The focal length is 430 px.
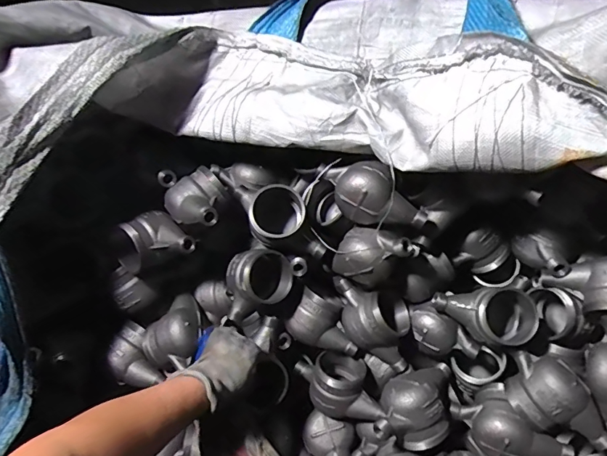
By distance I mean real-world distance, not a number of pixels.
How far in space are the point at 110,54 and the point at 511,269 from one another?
64.8 centimetres

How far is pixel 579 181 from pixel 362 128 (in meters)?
0.314

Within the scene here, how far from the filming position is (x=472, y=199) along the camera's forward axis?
0.581 m

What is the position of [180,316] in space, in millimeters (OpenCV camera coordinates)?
(-188, 136, 663)

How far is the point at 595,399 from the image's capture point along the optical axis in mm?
567

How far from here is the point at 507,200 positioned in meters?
0.615

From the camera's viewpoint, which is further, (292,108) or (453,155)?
(292,108)

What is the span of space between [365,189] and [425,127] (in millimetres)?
115

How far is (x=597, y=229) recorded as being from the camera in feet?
1.994

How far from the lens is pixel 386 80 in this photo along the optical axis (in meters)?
0.541

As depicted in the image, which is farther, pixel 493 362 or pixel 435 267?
pixel 493 362

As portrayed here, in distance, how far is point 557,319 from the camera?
0.690 meters

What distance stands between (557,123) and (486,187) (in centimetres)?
13.9

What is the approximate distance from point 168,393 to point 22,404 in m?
0.203

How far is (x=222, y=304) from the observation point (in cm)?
72.3

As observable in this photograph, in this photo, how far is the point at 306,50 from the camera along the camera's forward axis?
62.5cm

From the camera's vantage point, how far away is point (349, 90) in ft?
1.918

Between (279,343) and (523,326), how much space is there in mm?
360

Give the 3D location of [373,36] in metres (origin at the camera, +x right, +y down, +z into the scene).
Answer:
(0.099, -0.272, 0.617)

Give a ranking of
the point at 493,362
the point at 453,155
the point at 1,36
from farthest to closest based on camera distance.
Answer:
the point at 493,362, the point at 1,36, the point at 453,155

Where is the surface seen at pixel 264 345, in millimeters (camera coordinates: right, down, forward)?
(-59, 179, 665)

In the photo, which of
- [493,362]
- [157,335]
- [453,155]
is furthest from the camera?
[493,362]

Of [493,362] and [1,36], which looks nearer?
[1,36]
